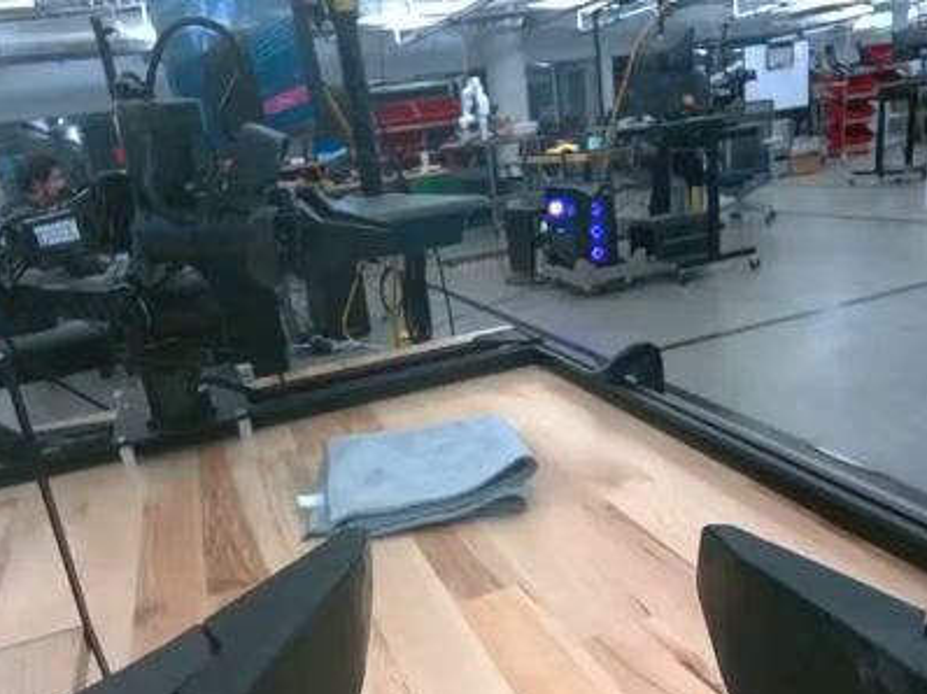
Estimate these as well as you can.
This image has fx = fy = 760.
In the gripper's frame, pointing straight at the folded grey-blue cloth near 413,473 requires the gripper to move down.
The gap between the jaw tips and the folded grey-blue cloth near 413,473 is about 44.8 cm.
